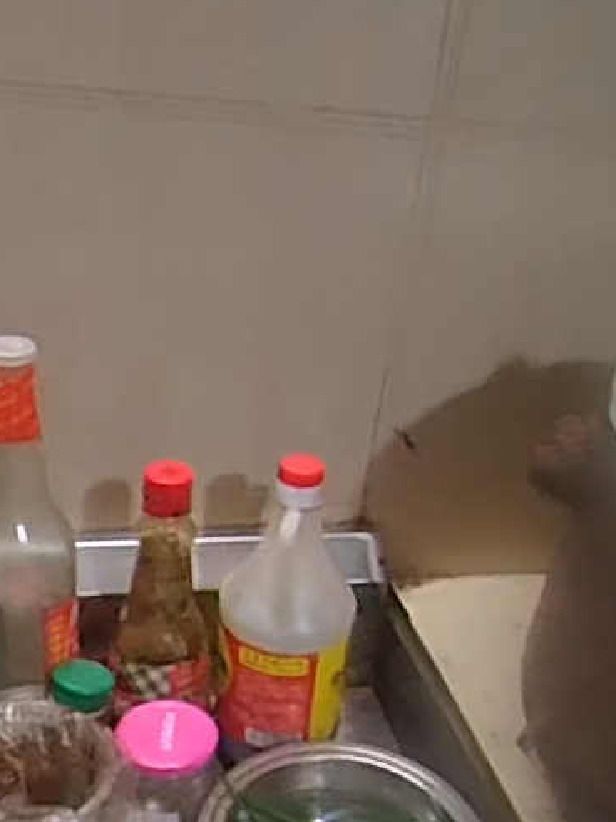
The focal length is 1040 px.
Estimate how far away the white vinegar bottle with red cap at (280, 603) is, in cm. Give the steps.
Opposite edges: (287, 455), (287, 743)
Physical size ≈ 18.5 cm
Size in the image = 743 − 455 = 288 px
Distance from the camera = focal length × physical size ÷ size in the image = 1040 × 18.5 ÷ 288 = 66.8 cm
